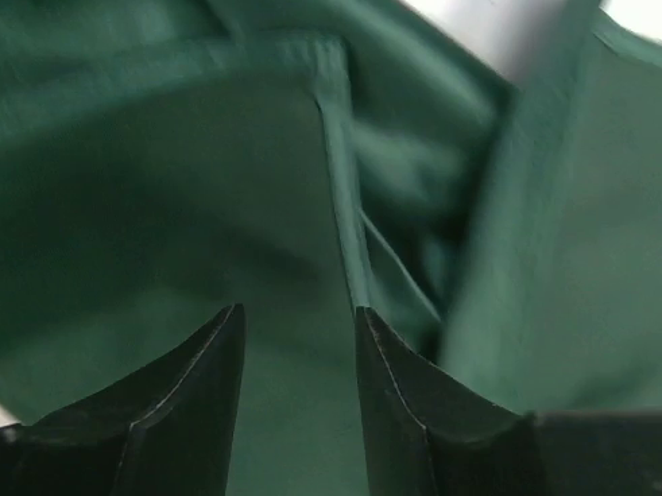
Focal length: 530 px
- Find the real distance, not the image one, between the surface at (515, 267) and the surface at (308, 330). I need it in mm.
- 71 millimetres
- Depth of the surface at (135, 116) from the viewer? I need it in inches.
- 5.3 inches
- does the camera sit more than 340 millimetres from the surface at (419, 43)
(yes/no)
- No
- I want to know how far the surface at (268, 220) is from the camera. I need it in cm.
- 15.7 centimetres
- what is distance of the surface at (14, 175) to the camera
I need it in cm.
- 13.2 centimetres
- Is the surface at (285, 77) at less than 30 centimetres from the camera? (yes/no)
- Yes
